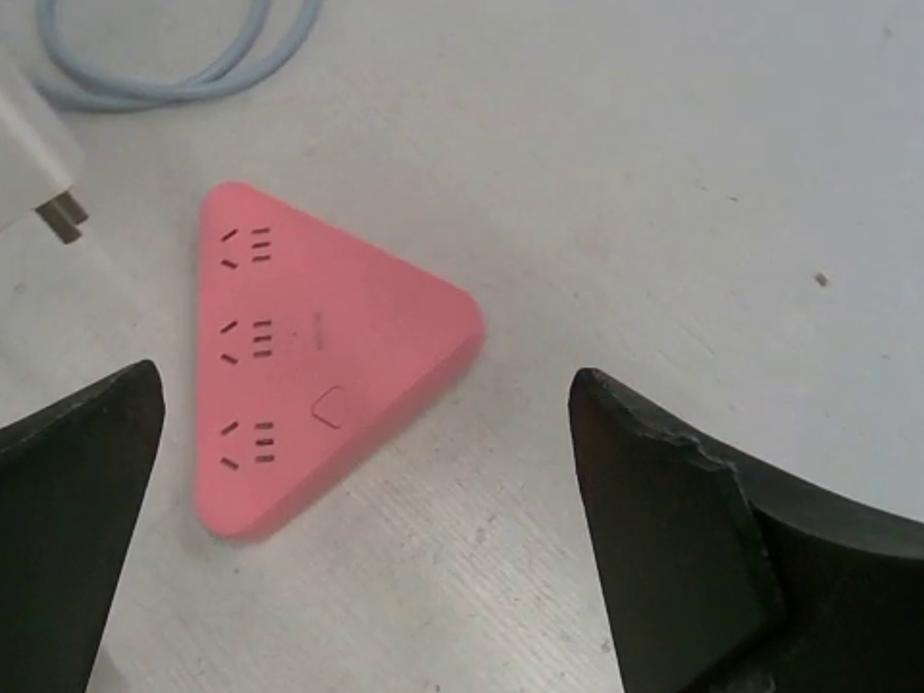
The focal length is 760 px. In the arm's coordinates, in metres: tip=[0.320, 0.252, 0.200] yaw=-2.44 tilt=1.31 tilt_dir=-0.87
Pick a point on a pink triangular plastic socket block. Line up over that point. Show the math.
Pink triangular plastic socket block: pixel (332, 339)
Going straight down, the gripper lands at: (374, 518)
Error right in the image: about -0.017 m
Error up in the image: about 0.062 m
Image right, in the arm's axes = (cos(yaw), sin(yaw)) = (cos(-2.44), sin(-2.44)) = (-0.764, -0.645)
Image up, in the arm's axes = (-sin(yaw), cos(yaw)) = (0.645, -0.764)
Move = error right * image right + error up * image up = -0.017 * (-0.764, -0.645) + 0.062 * (0.645, -0.764) = (0.053, -0.036) m
New position = tip + move = (0.320, 0.252) + (0.053, -0.036) = (0.373, 0.216) m
Length of the move = sqrt(0.053^2 + (-0.036)^2) = 0.064 m
Lined up already (within 0.02 m)? 0.064 >= 0.02, so no
